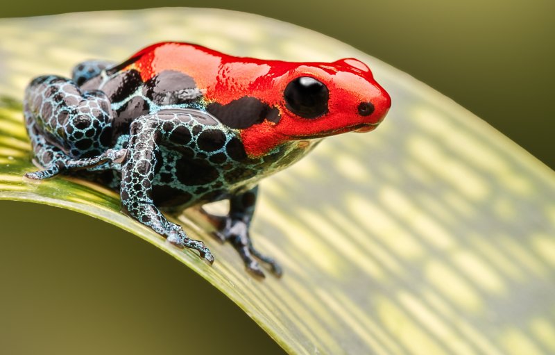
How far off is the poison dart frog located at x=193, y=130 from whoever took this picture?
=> That's 4.6 centimeters.
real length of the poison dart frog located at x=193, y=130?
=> I'd guess 1.6 centimeters.
